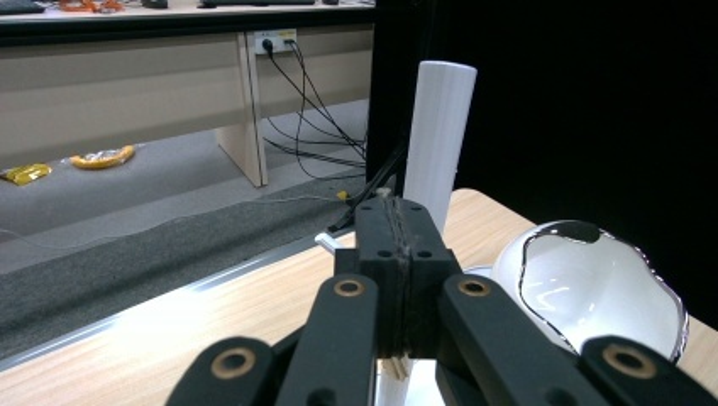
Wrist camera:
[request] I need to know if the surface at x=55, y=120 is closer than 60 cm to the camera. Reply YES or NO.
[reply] NO.
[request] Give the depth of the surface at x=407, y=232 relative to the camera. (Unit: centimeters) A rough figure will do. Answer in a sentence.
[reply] The range from the camera to the surface at x=407, y=232 is 9 cm.
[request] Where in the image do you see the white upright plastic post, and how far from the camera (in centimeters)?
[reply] x=437, y=141, 13 cm
